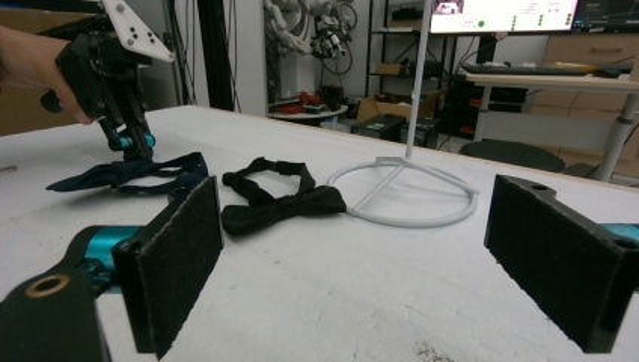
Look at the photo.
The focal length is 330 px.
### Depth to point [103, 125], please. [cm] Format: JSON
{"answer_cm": 33.5}

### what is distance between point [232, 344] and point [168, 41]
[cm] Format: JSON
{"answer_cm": 231.8}

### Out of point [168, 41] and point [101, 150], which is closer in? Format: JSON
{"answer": "point [101, 150]"}

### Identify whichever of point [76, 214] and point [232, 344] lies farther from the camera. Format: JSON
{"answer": "point [76, 214]"}

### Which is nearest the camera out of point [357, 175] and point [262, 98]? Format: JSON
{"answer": "point [357, 175]"}

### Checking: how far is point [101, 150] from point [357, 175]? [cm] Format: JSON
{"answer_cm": 33.6}

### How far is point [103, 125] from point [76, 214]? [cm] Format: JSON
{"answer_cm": 11.0}

